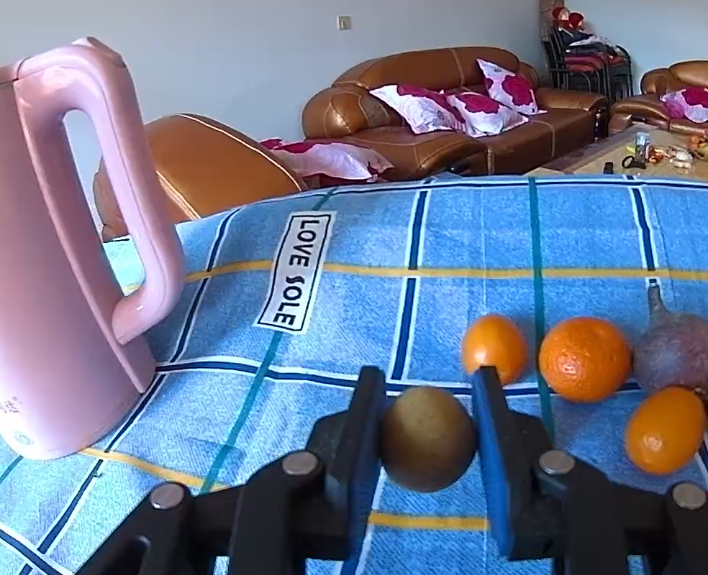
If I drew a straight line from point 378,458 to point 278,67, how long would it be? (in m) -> 2.417 m
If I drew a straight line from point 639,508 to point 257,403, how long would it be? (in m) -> 0.200 m
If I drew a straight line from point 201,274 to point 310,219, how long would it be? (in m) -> 0.094 m
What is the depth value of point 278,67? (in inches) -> 84.4 in
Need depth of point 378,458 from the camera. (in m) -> 0.099 m
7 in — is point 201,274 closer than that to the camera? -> no
